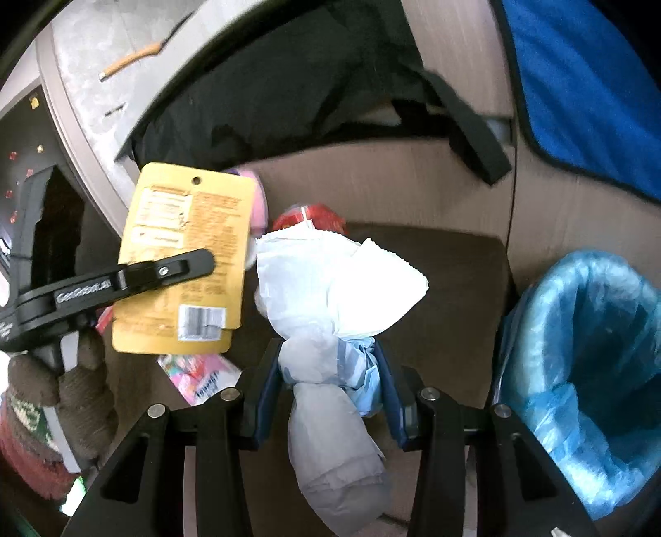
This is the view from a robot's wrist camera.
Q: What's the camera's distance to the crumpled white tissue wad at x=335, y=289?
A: 11.1 centimeters
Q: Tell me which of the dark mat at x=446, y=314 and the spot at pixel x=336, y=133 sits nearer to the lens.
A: the dark mat at x=446, y=314
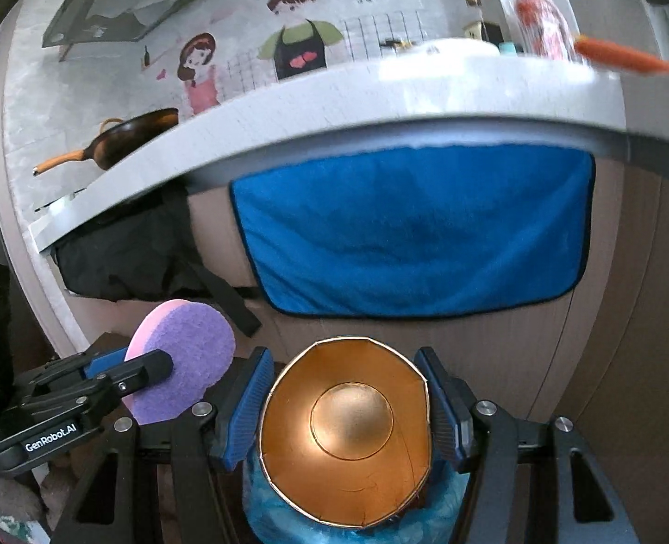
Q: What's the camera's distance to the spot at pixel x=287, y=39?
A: 63.0 centimeters
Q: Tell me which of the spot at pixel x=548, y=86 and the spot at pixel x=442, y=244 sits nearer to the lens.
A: the spot at pixel x=548, y=86
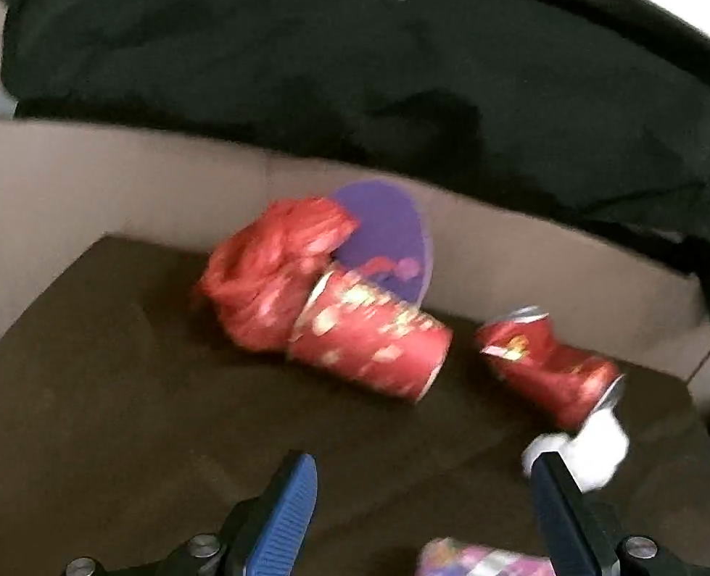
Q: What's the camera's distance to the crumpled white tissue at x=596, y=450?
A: 22.6 centimeters
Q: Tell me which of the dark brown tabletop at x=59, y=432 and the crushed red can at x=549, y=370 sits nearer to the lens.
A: the dark brown tabletop
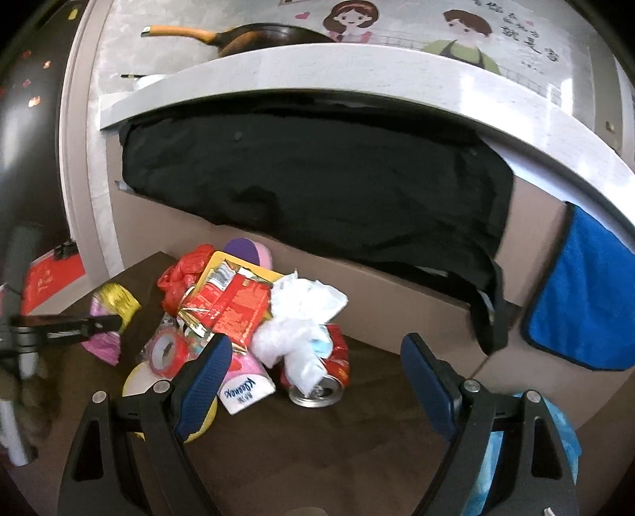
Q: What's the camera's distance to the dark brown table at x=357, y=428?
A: 20.8 centimeters
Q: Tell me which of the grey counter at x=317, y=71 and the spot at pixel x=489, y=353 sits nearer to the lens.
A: the grey counter at x=317, y=71
